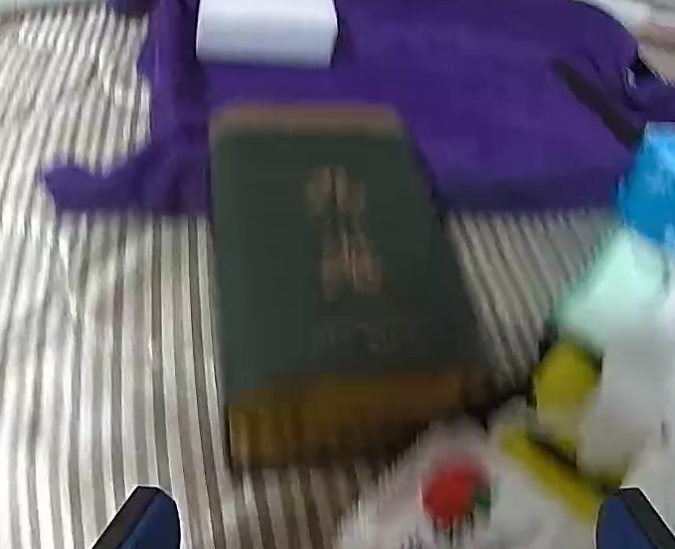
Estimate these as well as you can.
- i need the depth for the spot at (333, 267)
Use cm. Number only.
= 18.1
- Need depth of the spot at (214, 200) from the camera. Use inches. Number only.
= 7.8
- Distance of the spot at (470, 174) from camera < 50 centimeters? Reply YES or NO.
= YES
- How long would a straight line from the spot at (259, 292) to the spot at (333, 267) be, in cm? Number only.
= 2.4
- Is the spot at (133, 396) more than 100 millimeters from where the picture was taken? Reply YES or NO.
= YES
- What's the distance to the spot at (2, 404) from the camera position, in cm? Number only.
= 20.1
